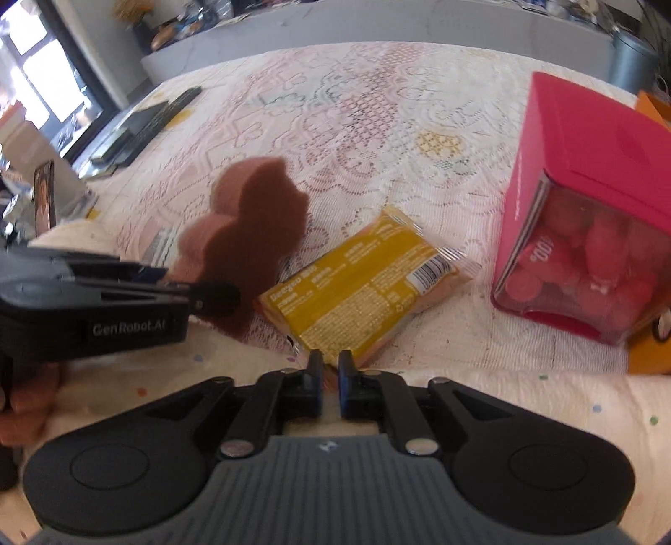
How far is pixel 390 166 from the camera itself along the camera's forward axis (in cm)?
27.1

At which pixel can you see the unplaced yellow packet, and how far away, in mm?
(360, 294), 185 mm

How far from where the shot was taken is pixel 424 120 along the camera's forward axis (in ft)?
0.980

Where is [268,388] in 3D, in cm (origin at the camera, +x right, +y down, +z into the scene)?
(-1.8, 2.9, 8.4)

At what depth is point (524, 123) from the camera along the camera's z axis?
159mm

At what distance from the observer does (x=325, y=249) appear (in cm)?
24.2

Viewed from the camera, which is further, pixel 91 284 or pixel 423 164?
pixel 423 164

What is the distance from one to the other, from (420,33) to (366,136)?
58.09 inches

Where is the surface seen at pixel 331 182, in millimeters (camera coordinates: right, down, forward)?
(0, -92, 276)

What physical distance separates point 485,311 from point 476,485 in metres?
0.171

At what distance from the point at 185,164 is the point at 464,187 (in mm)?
325

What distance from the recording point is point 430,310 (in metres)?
0.202

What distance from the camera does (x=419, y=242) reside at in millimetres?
197

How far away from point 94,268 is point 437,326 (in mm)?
217

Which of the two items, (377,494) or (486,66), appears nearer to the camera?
(377,494)

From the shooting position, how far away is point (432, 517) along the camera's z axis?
38 mm

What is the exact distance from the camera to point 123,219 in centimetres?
33.5

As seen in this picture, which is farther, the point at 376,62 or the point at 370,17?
the point at 370,17
